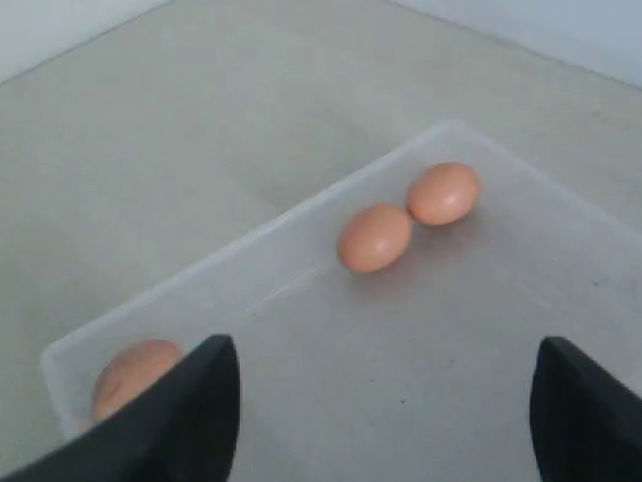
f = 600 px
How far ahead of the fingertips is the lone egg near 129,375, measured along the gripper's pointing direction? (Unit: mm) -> 192 mm
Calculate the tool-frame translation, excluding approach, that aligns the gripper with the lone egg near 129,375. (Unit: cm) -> Left: 14.5 cm; down: 13.3 cm
